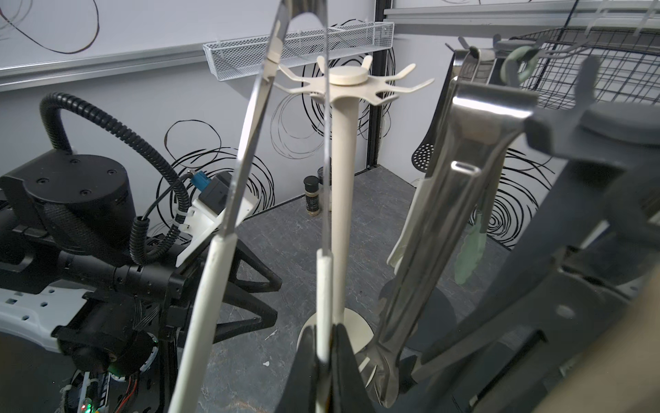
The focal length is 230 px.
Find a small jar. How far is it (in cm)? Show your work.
Pixel: (310, 181)
Edges: (311, 175), (312, 215)
Apparent size = √((312 - 311)² + (215 - 175)²) = 40 px
Physical size ≈ 11.1 cm
Distance = focal length × physical size / apparent size = 230 × 11.1 / 40 = 63.8 cm
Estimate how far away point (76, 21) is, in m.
0.388
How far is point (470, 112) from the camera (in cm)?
8.6
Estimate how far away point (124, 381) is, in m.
0.371
